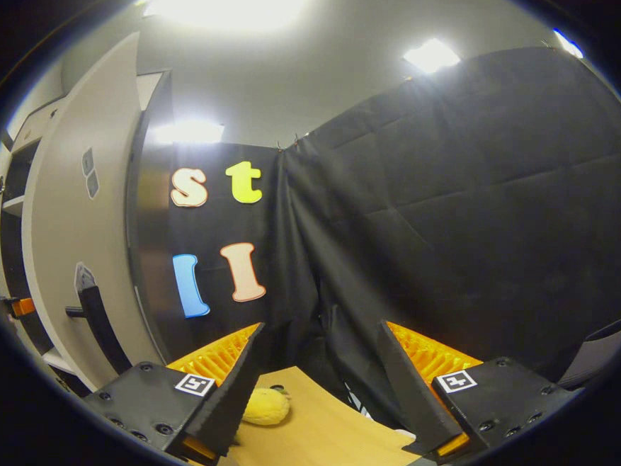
Query: Give an estimate of the distance between the surface at <185, 248> and the surface at <234, 158>.
Result: About 65.1 cm
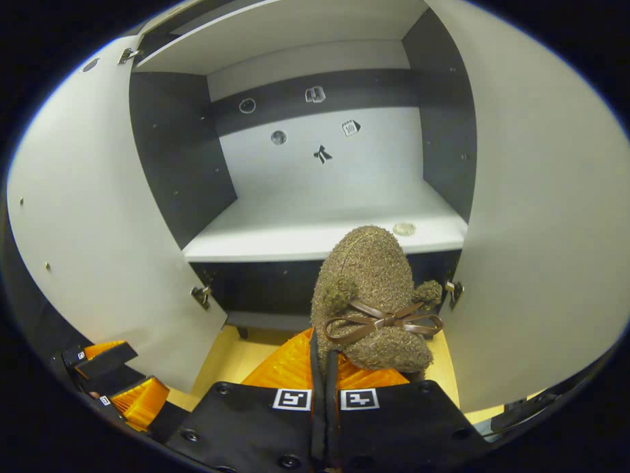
Query: Give an estimate of the distance between the fuzzy brown slipper at <371, 295> and the surface at <228, 138>.
Result: About 53.5 cm
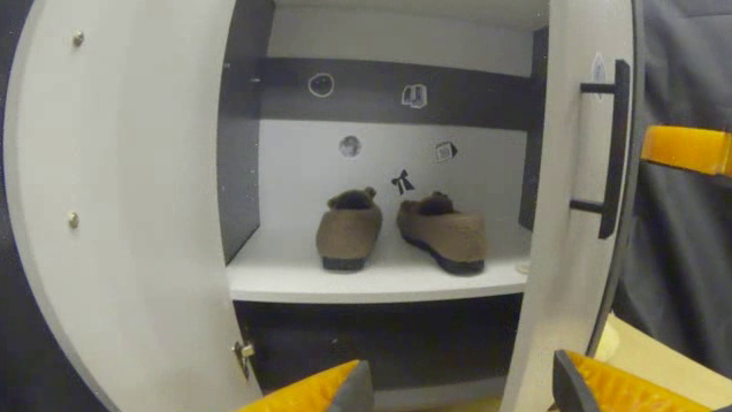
Query: Give an estimate of the distance between the surface at <352, 183> and the surface at <325, 353>.
Result: About 35.2 cm
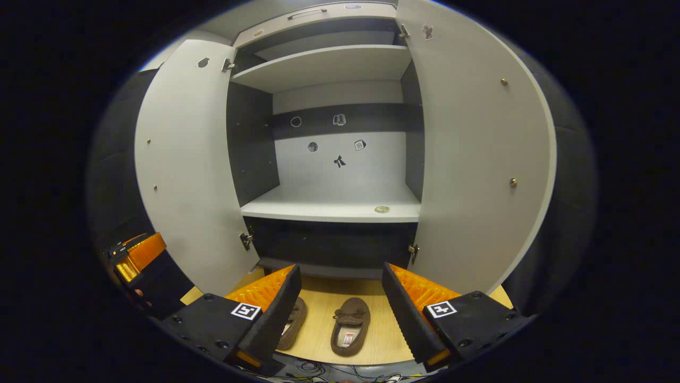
Query: Give an estimate of the distance between the open shoe cabinet at <330, 210> and the surface at <319, 205>.
Result: About 4.9 cm
